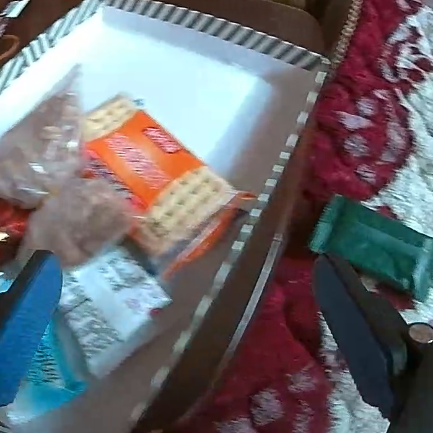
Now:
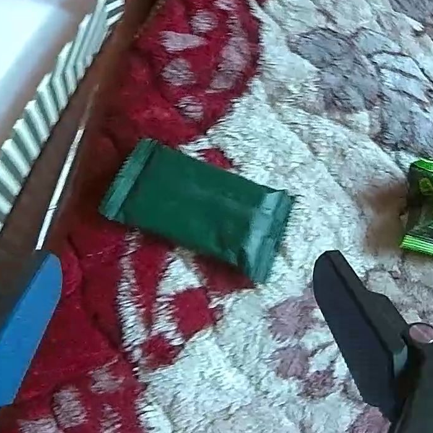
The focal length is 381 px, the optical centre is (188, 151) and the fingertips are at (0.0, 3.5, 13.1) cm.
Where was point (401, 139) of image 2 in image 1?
out of view
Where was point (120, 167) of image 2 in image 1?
[320, 214]
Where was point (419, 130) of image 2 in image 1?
out of view
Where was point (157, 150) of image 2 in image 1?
[348, 203]
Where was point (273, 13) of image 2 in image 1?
[415, 104]
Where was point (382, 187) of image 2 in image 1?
out of view
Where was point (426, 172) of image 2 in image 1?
out of view
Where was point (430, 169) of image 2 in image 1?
out of view
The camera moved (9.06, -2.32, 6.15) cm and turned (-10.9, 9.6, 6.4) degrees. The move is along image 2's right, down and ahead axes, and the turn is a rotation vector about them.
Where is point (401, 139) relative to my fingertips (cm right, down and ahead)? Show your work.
In image 1: out of view, so can't triangulate
Depth by eye ≈ 22.8 cm
Right of the camera ≈ 14.4 cm
Down from the camera ≈ -0.9 cm
From the fingertips = (right, down, depth) - fingertips = (14.4, -0.9, 22.8) - (0.0, 3.5, 13.1) = (14.4, -4.4, 9.7) cm
Would closing now pinch that exact spot? no
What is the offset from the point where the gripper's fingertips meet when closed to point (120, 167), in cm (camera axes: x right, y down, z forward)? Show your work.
In image 1: (320, 214)
Lens distortion: small
Without the rotation = (320, 214) rotated by (10.9, -9.6, -6.4) degrees = (253, 129)
Shift in x = 253 - 120 = 133 px
Pixels from centre = 253 - 188 = 65 px
Depth = (focal length · move right - pixels from centre · move ahead) / shift = (381 · 9.06 - 65 · 6.15) / 133 = (3451.86 - 399.75) / 133 = 3052.11 / 133 = 22.9 cm
Right of the camera = (x - centre x) · depth / focal length = (120 - 188) · 22.9 / 381 = -4.1 cm
Down from the camera = (y - centre y) · depth / focal length = (167 - 151) · 22.9 / 381 = 1.0 cm
From the fingertips = (right, down, depth) - fingertips = (-4.1, 1.0, 22.9) - (0.0, 3.5, 13.1) = (-4.1, -2.5, 9.8) cm
Would closing now pinch that exact spot? no
